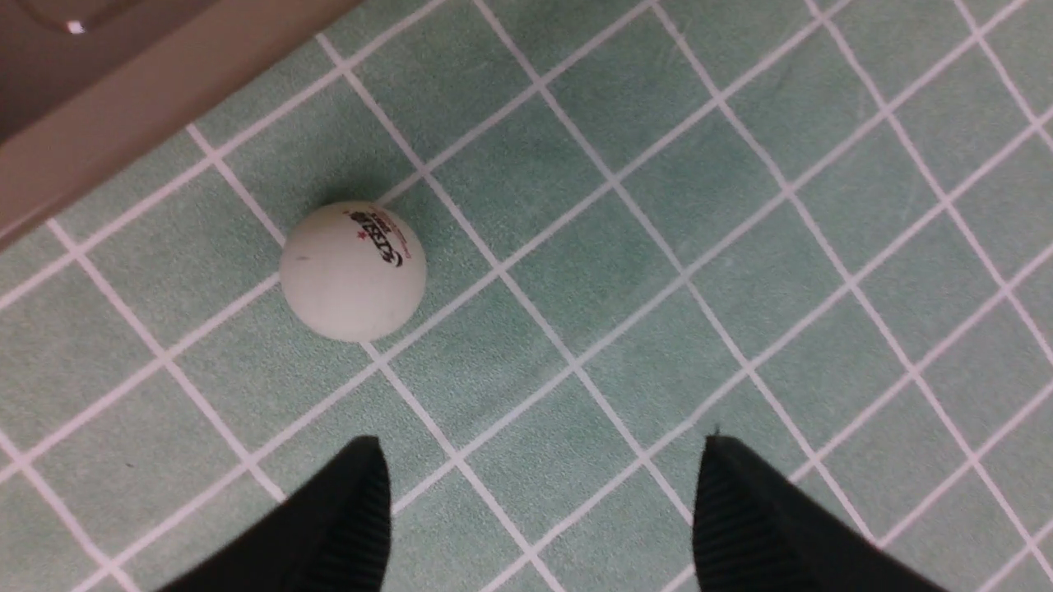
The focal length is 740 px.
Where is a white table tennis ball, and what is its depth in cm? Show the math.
Pixel: (352, 270)
Endpoints: (279, 271), (425, 271)
Size in the image = 425 − 279 = 146 px
True size ≈ 3.9 cm
Depth = focal length × true size / size in the image = 740 × 3.9 / 146 = 19.8 cm
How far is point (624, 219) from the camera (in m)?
0.244
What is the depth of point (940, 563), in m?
0.262
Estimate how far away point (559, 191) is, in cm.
24.2
